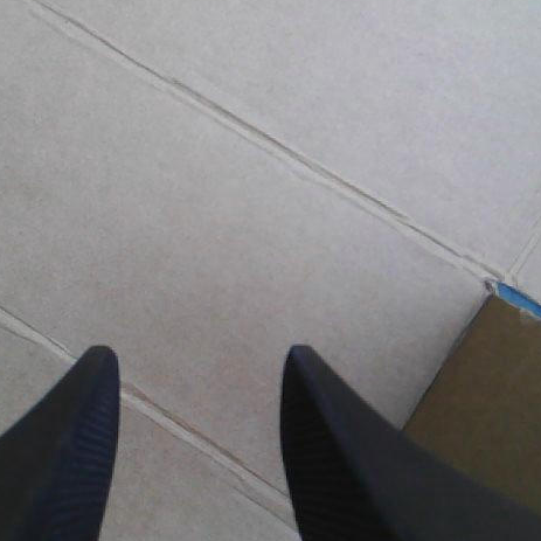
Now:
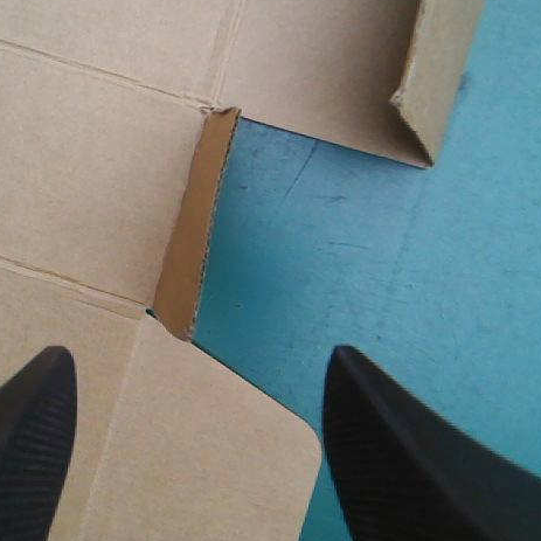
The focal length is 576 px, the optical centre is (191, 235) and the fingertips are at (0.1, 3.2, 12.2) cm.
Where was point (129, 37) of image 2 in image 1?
[409, 154]
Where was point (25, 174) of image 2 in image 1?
[209, 298]
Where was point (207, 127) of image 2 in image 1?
[485, 309]
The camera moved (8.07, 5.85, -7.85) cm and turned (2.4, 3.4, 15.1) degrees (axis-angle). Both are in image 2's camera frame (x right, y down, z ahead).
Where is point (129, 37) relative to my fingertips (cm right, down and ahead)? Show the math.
In image 1: (409, 154)
Lens distortion: small
With the camera's turn undone = (409, 154) rotated by (-2.4, -3.4, -15.1) degrees = (345, 131)
Disparity in x = 345 − 129 = 216 px
Pixels from centre = 345 − 191 = 154 px
Depth = (focal length × move right − pixels from centre × move ahead) / disparity = (576 × 8.07 − 154 × (-7.85)) / 216 = (4648.32 − (-1208.9)) / 216 = 5857.22 / 216 = 27.1 cm
Right of the camera = (x − centre x) × depth / focal length = (129 − 191) × 27.1 / 576 = -2.9 cm
Down from the camera = (y − centre y) × depth / focal length = (37 − 235) × 27.1 / 576 = -9.3 cm
Offset = (right, down, depth) − fingertips = (-2.9, -9.3, 27.1) − (0.1, 3.2, 12.2) = (-3.0, -12.5, 14.9) cm
Is that point where the fingertips would close? no
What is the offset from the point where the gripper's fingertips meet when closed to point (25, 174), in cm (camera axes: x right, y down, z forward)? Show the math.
In image 1: (209, 298)
Lens distortion: small
With the camera's turn undone = (209, 298) rotated by (-2.4, -3.4, -15.1) degrees = (194, 320)
Disparity in x = 194 − 25 = 169 px
Pixels from centre = 194 − 191 = 3 px
Depth = (focal length × move right − pixels from centre × move ahead) / disparity = (576 × 8.07 − 3 × (-7.85)) / 169 = (4648.32 − (-23.55)) / 169 = 4671.87 / 169 = 27.6 cm
Right of the camera = (x − centre x) × depth / focal length = (25 − 191) × 27.6 / 576 = -8.0 cm
Down from the camera = (y − centre y) × depth / focal length = (174 − 235) × 27.6 / 576 = -2.9 cm
Offset = (right, down, depth) − fingertips = (-8.0, -2.9, 27.6) − (0.1, 3.2, 12.2) = (-8.1, -6.1, 15.4) cm
Is that point where the fingertips would close? no
